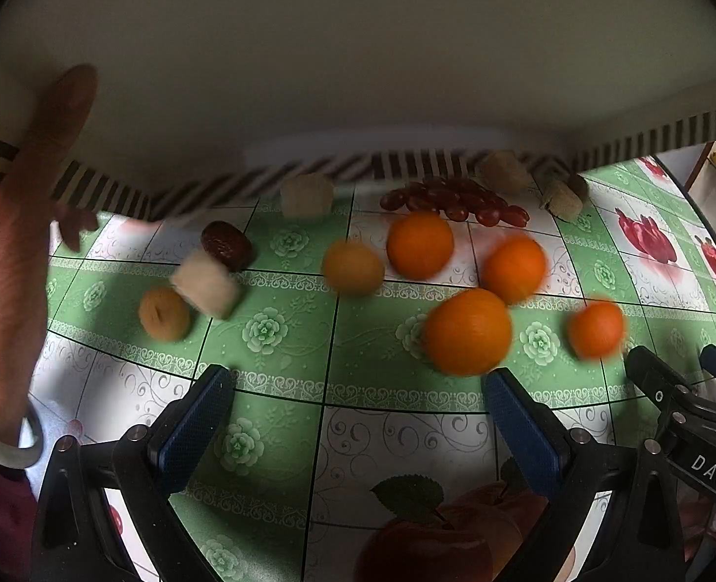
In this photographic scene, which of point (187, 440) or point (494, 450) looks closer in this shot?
point (187, 440)

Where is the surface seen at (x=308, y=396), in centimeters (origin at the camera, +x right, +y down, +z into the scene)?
(-1.9, 4.1, 11.1)

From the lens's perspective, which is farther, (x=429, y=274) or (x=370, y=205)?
(x=370, y=205)

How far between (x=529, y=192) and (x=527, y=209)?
0.024m

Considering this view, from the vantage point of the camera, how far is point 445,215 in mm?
169

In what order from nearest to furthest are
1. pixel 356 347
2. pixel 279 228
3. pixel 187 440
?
pixel 187 440 < pixel 356 347 < pixel 279 228

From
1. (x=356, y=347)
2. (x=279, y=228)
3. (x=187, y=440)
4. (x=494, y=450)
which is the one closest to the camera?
(x=187, y=440)

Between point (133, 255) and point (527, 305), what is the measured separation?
227mm

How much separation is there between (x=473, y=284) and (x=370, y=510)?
11.1 cm

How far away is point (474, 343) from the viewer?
97mm

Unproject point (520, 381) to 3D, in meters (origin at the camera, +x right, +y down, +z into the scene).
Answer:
(0.070, 0.039, 0.113)

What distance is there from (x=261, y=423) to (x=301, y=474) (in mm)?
25

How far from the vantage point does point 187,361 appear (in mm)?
118

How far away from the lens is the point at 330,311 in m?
0.134

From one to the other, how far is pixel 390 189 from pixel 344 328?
10.0 centimetres

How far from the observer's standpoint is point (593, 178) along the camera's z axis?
0.216 meters

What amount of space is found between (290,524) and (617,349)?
157 millimetres

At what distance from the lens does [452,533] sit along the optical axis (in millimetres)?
78

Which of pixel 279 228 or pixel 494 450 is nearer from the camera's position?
pixel 494 450

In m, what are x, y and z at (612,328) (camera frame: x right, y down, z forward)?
(0.113, 0.017, 0.099)

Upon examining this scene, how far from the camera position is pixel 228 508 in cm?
8.2

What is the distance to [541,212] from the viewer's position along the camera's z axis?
0.576 feet

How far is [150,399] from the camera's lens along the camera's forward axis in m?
0.105
